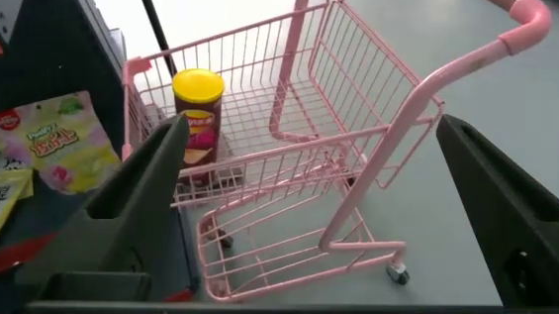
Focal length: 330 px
The depth of the yellow lid at column 199, row 84 is 448 mm.
The real width of the yellow lid at column 199, row 84 is roughly 68 mm.
